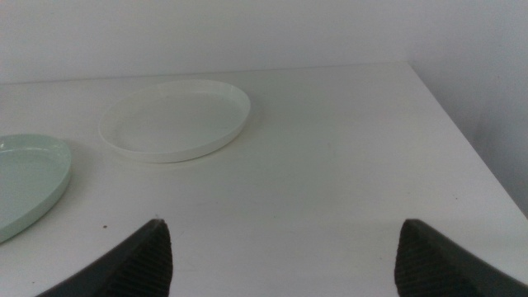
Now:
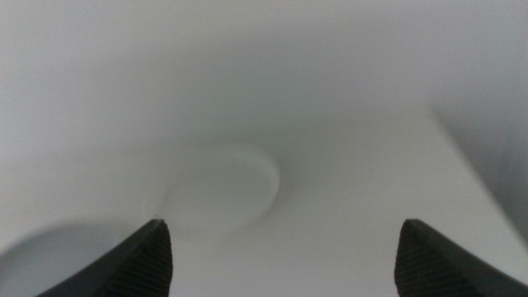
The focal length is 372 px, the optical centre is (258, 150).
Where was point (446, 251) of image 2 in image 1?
on the gripper
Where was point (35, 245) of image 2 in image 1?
out of view
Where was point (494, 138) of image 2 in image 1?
[470, 103]
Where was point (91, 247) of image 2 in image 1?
[36, 159]
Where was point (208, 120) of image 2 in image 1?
[180, 57]
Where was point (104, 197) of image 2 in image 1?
[58, 119]
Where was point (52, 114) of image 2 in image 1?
[11, 34]
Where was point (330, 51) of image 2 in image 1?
out of view
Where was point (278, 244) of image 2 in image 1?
[241, 164]
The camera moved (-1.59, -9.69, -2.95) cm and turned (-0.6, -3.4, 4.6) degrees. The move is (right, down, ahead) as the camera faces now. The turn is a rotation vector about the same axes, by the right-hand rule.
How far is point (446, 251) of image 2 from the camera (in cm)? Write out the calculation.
Match in image 1: it moves with the camera, so can't triangulate
Estimated depth ≈ 9.4 cm
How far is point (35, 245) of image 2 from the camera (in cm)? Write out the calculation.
Match in image 1: out of view, so can't triangulate
Estimated depth ≈ 48.4 cm
